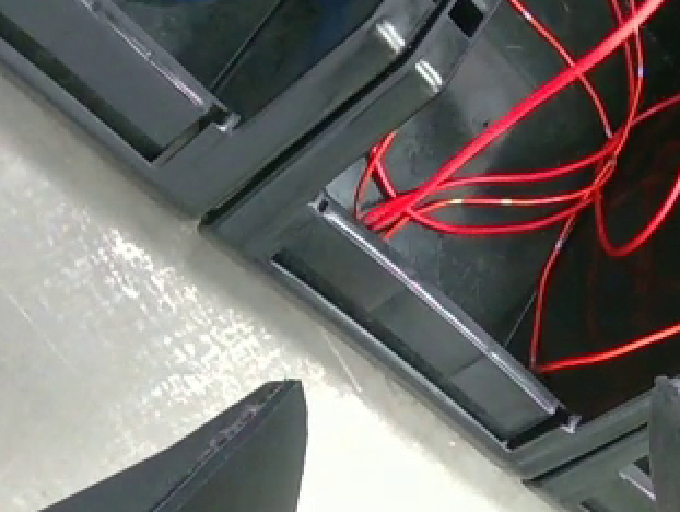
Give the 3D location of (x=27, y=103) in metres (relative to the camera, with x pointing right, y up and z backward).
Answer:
(-0.072, 0.035, -0.213)

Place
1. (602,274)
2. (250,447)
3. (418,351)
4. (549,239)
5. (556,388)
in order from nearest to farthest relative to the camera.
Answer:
(250,447) < (418,351) < (556,388) < (602,274) < (549,239)

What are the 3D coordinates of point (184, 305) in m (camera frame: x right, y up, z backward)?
(-0.040, -0.013, -0.230)

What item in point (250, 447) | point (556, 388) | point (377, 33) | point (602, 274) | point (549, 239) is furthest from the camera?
point (549, 239)

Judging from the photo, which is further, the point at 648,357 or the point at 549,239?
the point at 549,239

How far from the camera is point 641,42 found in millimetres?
303

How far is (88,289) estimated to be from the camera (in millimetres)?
219

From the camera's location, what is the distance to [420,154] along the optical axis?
26.0 centimetres

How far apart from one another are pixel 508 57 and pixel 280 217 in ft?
0.394

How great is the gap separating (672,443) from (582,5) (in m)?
0.207

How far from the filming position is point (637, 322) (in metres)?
0.237

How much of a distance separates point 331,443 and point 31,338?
8.6 cm

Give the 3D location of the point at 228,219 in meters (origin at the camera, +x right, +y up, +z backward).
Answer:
(-0.024, 0.008, -0.197)

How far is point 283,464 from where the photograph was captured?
0.451 feet

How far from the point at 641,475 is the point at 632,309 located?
0.168ft

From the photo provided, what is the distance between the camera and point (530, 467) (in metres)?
0.239

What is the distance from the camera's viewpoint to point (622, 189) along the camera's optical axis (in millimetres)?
284

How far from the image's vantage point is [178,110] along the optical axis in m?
0.186

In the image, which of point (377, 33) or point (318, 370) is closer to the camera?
point (377, 33)

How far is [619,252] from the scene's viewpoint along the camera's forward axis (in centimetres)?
26.4

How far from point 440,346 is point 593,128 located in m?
0.119

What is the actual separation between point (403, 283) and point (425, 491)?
0.287 feet
